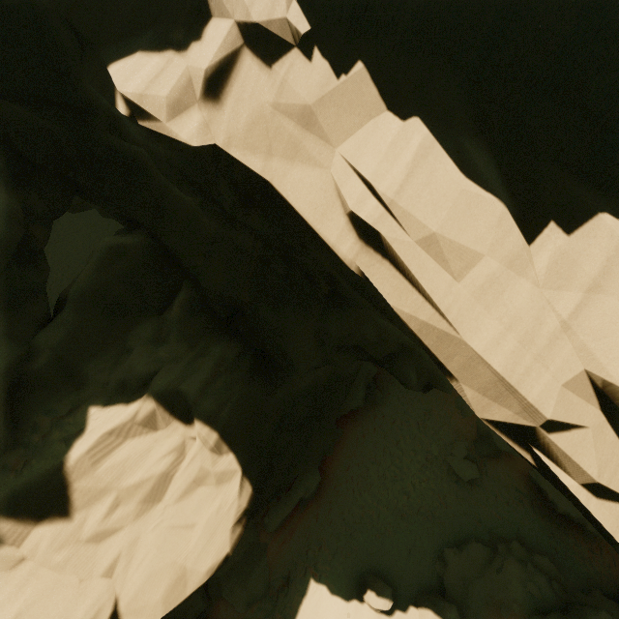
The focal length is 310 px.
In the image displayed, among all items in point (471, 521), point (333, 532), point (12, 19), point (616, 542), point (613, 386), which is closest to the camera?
point (613, 386)

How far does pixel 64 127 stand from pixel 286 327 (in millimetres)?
8333

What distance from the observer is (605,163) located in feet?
14.3

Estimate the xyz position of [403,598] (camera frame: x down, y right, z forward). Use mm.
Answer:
(12680, 4142, 13594)

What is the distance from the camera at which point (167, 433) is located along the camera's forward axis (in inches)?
395

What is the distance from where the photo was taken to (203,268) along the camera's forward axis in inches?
400

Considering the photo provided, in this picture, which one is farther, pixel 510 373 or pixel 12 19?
pixel 12 19

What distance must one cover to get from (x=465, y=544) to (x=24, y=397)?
1969 cm

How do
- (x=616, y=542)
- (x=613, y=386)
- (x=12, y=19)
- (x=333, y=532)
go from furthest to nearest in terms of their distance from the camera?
(x=333, y=532)
(x=12, y=19)
(x=616, y=542)
(x=613, y=386)

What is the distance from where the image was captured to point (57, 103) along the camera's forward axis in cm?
712

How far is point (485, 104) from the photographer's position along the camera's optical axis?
16.2ft

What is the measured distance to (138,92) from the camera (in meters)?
5.27

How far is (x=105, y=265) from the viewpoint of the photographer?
10039mm

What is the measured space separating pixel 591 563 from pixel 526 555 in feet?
15.6

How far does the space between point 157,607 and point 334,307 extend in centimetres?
1041

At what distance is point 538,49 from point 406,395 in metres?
18.6

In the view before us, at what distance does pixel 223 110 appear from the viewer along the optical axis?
5.54 m

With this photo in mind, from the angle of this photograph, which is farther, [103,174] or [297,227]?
[103,174]

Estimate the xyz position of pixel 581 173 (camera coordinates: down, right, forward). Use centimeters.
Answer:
(-198, 397, 451)

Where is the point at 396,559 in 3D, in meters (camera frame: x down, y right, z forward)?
(11.88, 4.11, 14.71)

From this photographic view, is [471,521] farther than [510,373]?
Yes

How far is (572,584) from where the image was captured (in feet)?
51.1

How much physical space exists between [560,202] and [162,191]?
1031 centimetres
